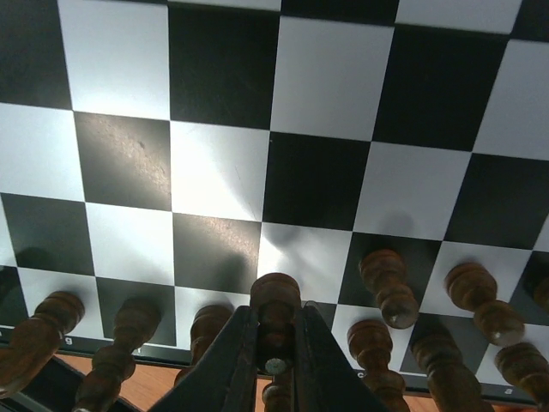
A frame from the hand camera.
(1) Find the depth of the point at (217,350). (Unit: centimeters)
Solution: 6.5 cm.
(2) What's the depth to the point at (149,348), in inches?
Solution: 5.6 in.
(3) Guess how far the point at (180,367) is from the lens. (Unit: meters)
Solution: 0.147 m.
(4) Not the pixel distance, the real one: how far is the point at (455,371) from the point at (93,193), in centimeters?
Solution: 14.1 cm.
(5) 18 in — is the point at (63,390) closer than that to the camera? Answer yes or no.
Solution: Yes.
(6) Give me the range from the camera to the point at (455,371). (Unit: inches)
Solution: 4.6 in.
